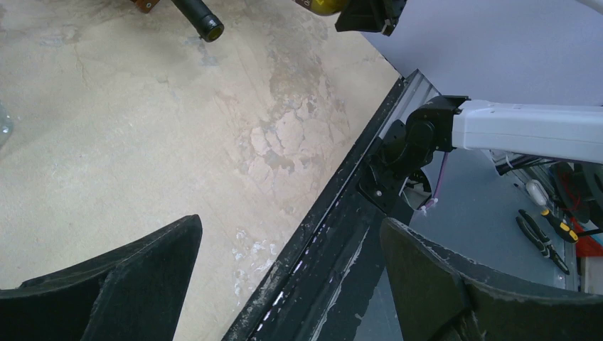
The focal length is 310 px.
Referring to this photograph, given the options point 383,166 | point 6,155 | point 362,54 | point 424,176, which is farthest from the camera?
point 362,54

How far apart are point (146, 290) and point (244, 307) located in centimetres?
26.6

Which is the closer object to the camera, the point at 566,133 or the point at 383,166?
the point at 566,133

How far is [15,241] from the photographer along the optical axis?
0.264 m

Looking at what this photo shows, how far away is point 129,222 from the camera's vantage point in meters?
0.313

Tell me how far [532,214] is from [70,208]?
87.2cm

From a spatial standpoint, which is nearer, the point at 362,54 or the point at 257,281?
the point at 257,281

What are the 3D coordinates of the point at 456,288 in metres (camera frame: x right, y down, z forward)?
(0.037, 0.029, 0.075)

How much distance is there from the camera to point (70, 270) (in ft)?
0.273

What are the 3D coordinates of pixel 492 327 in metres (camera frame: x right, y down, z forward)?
(0.037, 0.031, 0.061)

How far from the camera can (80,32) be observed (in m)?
0.362

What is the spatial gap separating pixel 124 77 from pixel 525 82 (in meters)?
0.718

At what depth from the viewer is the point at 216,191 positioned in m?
0.372

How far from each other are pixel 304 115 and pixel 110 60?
0.269 metres

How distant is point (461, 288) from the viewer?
0.072 meters

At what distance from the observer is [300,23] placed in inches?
22.66

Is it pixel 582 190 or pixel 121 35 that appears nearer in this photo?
pixel 121 35

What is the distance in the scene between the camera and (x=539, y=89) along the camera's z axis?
615mm

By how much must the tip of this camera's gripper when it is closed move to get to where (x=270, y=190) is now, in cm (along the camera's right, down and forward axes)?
(-3.9, 0.1, 26.1)

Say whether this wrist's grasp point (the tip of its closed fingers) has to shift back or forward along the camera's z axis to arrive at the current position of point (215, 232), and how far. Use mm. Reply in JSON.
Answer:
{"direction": "forward", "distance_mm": 205}

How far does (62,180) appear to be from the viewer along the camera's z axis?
0.976 ft

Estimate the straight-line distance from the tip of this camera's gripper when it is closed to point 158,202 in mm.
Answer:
242

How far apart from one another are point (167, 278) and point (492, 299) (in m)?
0.102

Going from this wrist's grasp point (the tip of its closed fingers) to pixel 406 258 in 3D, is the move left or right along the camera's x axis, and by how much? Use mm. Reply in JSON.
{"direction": "right", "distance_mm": 44}

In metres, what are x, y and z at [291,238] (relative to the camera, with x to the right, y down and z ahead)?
(-0.018, 0.086, 0.398)

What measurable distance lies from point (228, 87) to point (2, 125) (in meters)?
0.245

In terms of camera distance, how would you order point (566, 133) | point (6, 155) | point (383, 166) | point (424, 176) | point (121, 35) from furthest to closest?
point (424, 176) → point (383, 166) → point (121, 35) → point (566, 133) → point (6, 155)
